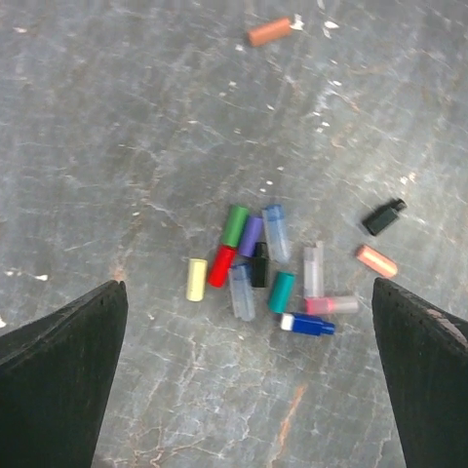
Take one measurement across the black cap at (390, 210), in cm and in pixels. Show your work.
True size: about 3.5 cm
Edges: (367, 229), (403, 200)
Size in the image = sqrt((403 - 367)^2 + (229 - 200)^2) = 46 px
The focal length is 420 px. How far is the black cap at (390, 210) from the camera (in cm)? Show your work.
Distance from the camera = focal length * true size / size in the image = 420 * 3.5 / 46 = 32.0 cm
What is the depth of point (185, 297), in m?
0.323
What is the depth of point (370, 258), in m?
0.325
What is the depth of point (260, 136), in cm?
31.5
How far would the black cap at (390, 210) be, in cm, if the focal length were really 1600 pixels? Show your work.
Distance from the camera = focal length * true size / size in the image = 1600 * 3.5 / 46 = 121.7 cm
